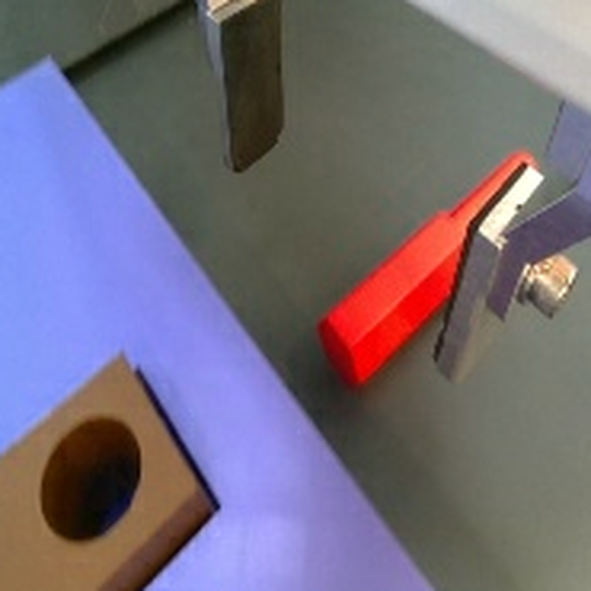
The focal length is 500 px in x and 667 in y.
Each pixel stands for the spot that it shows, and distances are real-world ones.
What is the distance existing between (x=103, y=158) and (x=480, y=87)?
17.8cm

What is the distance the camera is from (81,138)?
0.153 meters

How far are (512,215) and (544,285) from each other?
0.045 feet

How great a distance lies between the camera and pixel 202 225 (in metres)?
0.209

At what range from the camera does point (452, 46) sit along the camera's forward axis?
0.257 metres

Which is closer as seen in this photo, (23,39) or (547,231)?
(547,231)

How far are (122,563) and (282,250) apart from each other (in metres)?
0.126

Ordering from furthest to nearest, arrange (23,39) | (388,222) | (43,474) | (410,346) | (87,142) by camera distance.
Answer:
1. (23,39)
2. (388,222)
3. (410,346)
4. (87,142)
5. (43,474)

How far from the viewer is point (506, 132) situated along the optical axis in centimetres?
22.7

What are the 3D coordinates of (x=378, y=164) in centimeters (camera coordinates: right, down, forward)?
(3.7, -4.3, 22.1)

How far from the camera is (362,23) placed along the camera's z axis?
0.880ft

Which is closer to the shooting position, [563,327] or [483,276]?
[483,276]

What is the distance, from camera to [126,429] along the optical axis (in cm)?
10.1

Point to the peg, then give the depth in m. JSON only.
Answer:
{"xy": [420, 282], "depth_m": 0.167}

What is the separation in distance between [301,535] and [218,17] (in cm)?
10.9

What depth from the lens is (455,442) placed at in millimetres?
162

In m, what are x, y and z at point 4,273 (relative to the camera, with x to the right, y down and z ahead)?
(-0.075, -0.004, 0.132)

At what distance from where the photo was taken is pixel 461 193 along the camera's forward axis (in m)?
0.212
